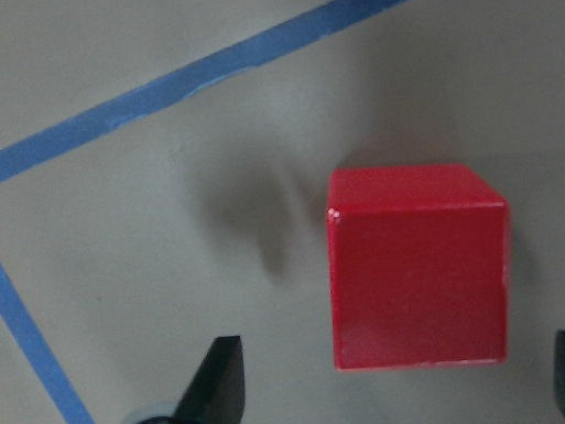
Question: In the left-right direction, how far is the red block near (x=420, y=234) from the fingers? No need to be exact. Answer in a sentence.
Answer: The left/right displacement of the red block near (x=420, y=234) relative to the tool tip is 5 mm to the right.

Question: Is moving up or moving down in the wrist cam view what aims the gripper at the red block near (x=420, y=234)? Answer in a sentence.
Answer: To face the red block near (x=420, y=234) head-on, the arm should shift in its camera frame up.

Question: What's the depth to the red block near (x=420, y=234)? No need to be exact. Answer in a sentence.
Answer: The z-distance from the camera to the red block near (x=420, y=234) is 134 mm.

